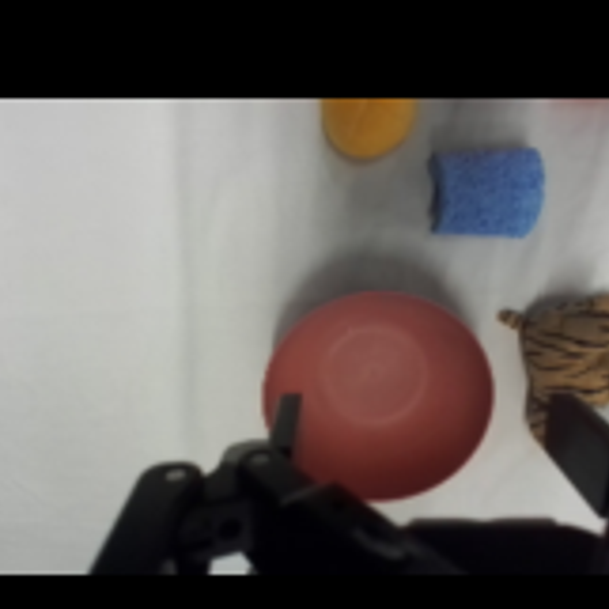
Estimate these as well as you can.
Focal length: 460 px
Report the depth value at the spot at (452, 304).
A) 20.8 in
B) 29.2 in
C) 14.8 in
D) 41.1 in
C) 14.8 in
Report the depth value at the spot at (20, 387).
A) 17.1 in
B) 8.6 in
A) 17.1 in
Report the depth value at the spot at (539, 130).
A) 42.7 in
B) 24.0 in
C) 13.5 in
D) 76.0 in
C) 13.5 in
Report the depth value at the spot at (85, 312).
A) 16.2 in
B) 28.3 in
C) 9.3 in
A) 16.2 in
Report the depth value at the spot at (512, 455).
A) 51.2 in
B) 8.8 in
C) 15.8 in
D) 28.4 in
C) 15.8 in
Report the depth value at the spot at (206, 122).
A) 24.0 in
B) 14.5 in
B) 14.5 in
